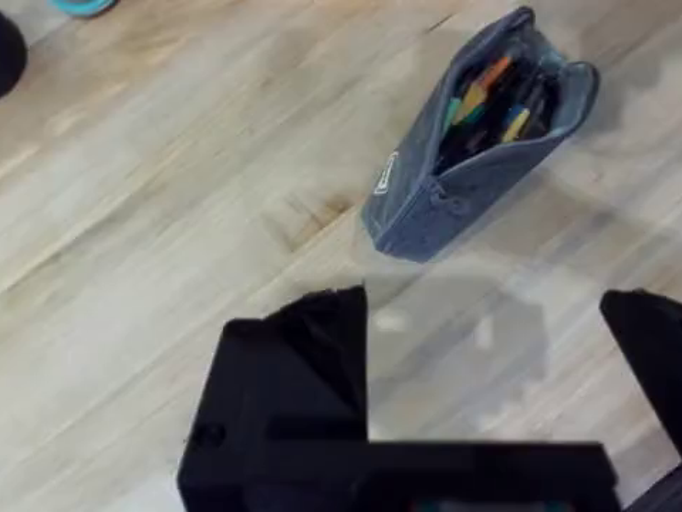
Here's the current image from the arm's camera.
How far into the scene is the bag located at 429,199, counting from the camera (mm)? 398 millimeters
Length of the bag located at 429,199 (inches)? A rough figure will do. 9 inches
